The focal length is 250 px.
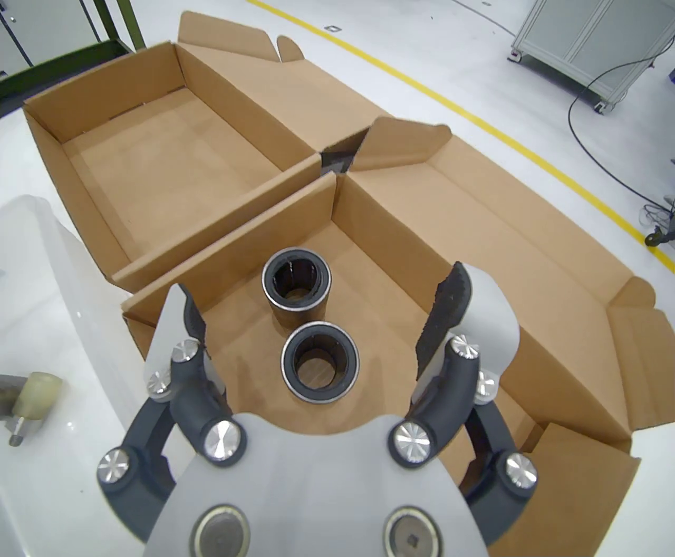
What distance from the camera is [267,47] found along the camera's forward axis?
45.0 centimetres

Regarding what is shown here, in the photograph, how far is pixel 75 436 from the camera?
0.626 feet

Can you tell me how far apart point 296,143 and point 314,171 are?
0.039m

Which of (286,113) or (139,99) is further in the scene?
(139,99)

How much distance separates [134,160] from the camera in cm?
32.1

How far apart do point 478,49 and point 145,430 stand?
3.069m

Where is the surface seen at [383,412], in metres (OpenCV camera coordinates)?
(0.045, 0.124, 0.214)

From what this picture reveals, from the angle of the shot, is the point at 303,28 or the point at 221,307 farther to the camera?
the point at 303,28

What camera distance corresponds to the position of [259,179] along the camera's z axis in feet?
1.031

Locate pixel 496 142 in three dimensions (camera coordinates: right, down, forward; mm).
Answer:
(947, -718, 1387)

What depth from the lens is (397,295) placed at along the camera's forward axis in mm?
260

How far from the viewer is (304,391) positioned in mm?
156

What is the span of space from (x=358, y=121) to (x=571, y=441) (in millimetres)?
435

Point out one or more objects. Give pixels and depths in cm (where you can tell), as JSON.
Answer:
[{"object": "black sleeve", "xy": [296, 288], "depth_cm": 23.3}, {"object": "tray", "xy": [30, 210]}]

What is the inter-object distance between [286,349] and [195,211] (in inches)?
8.44

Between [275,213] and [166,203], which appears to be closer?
[275,213]

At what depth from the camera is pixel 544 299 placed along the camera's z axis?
9.77 inches

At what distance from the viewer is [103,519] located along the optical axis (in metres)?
0.169
